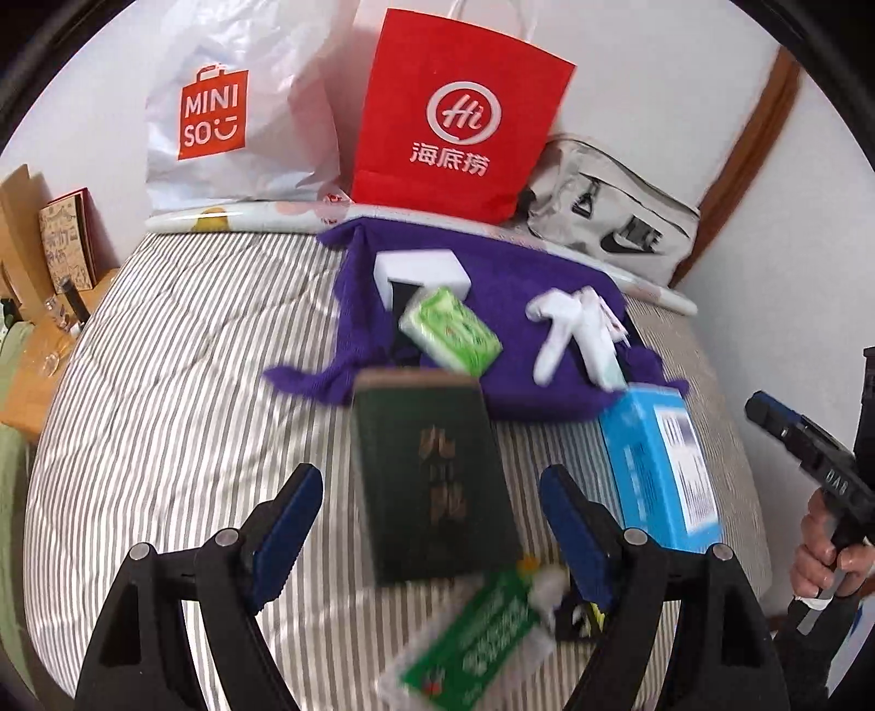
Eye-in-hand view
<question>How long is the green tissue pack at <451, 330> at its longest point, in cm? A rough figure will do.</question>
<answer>Approx. 8cm</answer>
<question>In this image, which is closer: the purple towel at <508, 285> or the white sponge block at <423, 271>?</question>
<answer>The white sponge block</answer>
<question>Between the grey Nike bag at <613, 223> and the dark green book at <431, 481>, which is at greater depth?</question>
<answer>The grey Nike bag</answer>
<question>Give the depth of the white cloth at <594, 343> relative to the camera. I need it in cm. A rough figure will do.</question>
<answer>Approx. 27cm</answer>
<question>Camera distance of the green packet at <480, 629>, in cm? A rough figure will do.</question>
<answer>Approx. 17cm</answer>
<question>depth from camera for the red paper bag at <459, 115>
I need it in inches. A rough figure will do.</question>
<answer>Approx. 12in</answer>
